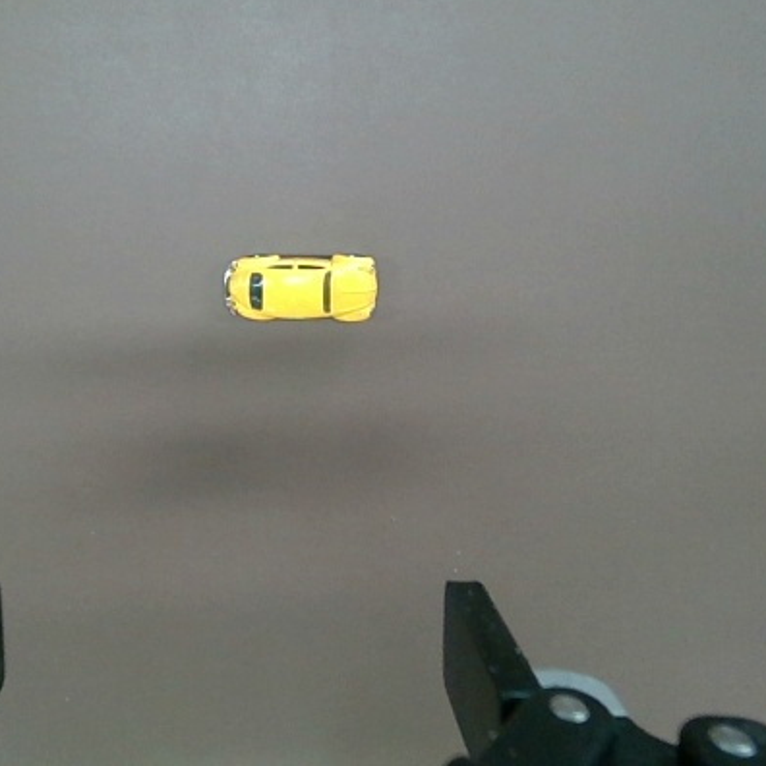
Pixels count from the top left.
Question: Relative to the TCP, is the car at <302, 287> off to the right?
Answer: Yes

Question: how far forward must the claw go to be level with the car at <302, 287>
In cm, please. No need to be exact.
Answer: 36 cm more.

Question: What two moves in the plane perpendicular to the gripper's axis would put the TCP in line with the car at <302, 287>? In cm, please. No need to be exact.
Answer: You'd move 3 cm right and 5 cm up.

